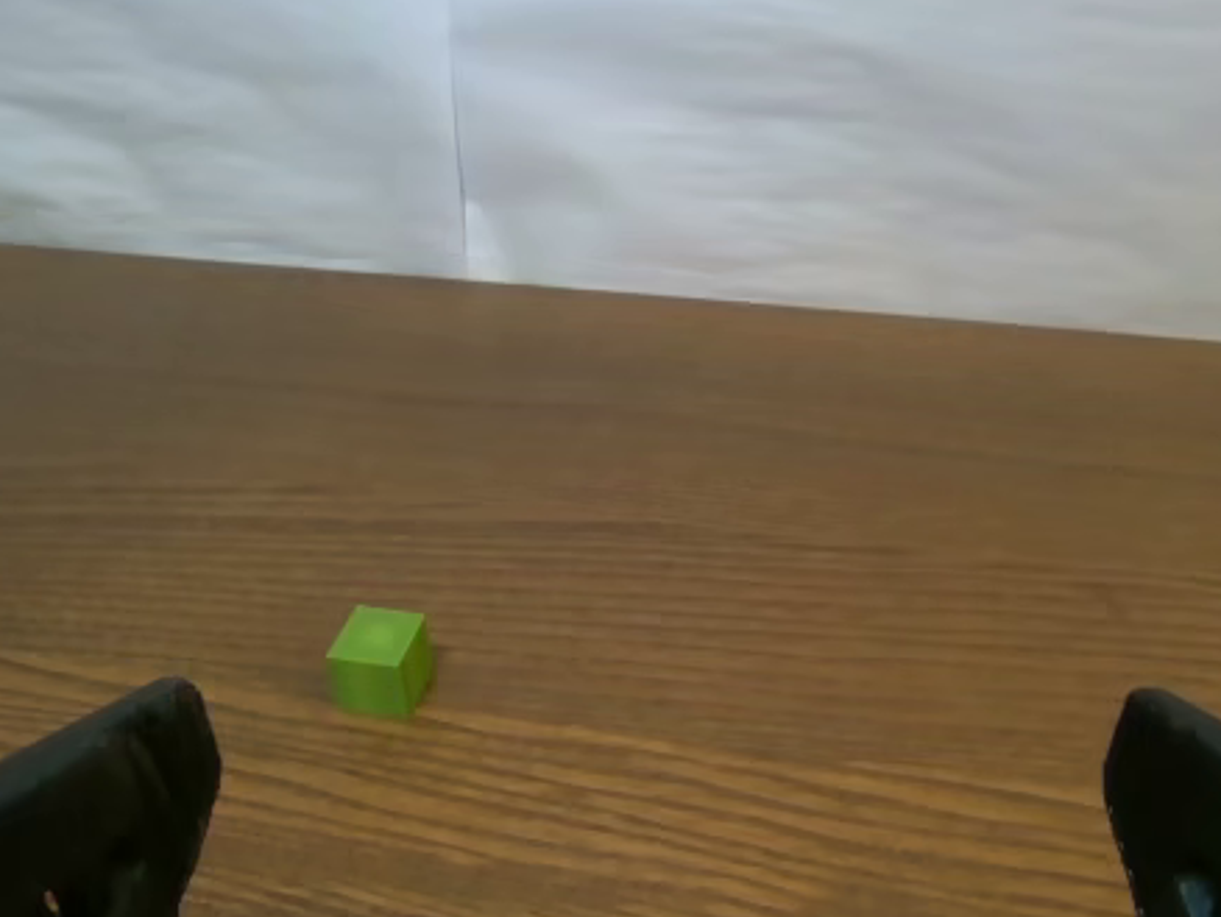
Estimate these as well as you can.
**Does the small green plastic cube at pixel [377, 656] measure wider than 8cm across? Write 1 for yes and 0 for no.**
0

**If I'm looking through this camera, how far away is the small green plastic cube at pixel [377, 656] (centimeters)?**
approximately 30.5cm

